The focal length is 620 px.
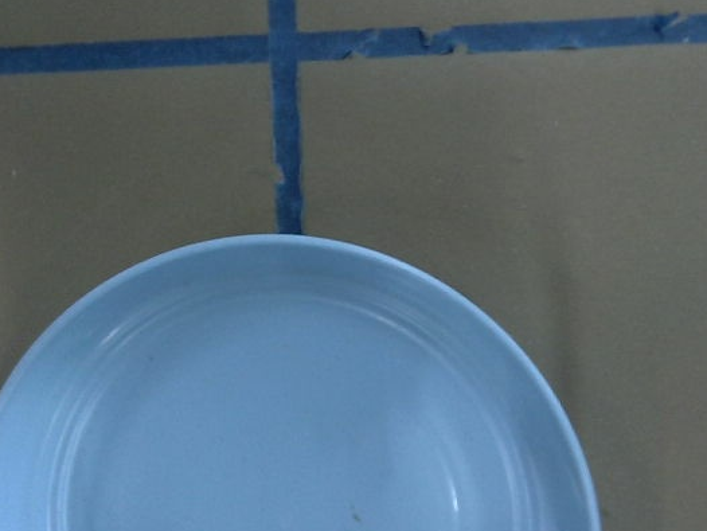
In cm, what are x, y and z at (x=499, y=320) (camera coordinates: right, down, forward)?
(5.1, 1.9, 21.6)

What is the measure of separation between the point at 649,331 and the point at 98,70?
213 millimetres

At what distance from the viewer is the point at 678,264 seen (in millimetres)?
212

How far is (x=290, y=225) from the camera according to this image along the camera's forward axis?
8.62 inches

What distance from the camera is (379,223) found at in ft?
0.712

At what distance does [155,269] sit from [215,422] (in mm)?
58

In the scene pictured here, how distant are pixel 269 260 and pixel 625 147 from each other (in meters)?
0.127

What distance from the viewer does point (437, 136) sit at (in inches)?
8.48

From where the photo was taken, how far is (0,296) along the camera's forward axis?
22.5cm

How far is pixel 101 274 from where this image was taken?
22.3 cm

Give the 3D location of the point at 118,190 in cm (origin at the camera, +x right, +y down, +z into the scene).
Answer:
(-8.3, -2.7, 22.1)

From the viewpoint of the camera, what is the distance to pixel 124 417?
8.48 inches

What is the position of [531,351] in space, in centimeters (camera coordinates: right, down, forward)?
(6.2, 3.0, 21.5)

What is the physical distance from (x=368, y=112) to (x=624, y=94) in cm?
8.7

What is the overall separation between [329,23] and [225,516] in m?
0.176

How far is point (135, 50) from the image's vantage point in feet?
0.722

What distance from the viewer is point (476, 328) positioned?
0.194 meters

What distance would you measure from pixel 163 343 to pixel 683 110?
19.4 cm
